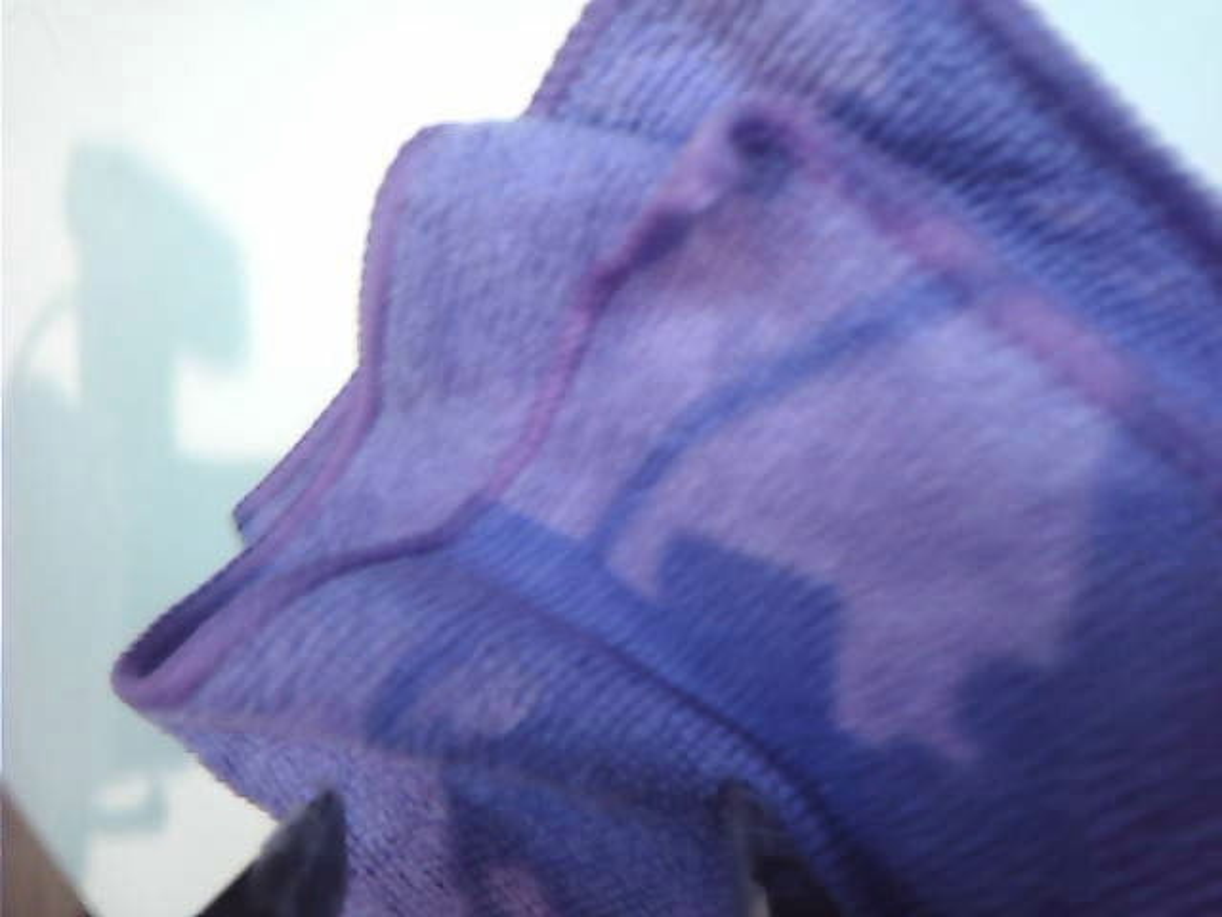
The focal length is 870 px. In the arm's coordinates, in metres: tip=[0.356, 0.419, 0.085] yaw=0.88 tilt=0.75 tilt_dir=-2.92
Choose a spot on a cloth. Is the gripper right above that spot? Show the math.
Cloth: pixel (766, 449)
Spot straight below the gripper: (619, 748)
Offset right in the picture: about 0.014 m
Offset up in the picture: about 0.038 m
Picture right, in the arm's axes = (cos(yaw), sin(yaw)) = (cos(0.88), sin(0.88)) = (0.637, 0.771)
Picture up, in the arm's axes = (-sin(yaw), cos(yaw)) = (-0.771, 0.637)
Move = offset right * picture right + offset up * picture up = 0.014 * (0.637, 0.771) + 0.038 * (-0.771, 0.637) = (-0.020, 0.035) m
New position = tip + move = (0.356, 0.419) + (-0.020, 0.035) = (0.336, 0.454) m
Distance to move = sqrt((-0.020)^2 + 0.035^2) = 0.040 m
Lined up (within 0.02 m)? 0.040 >= 0.02, so no
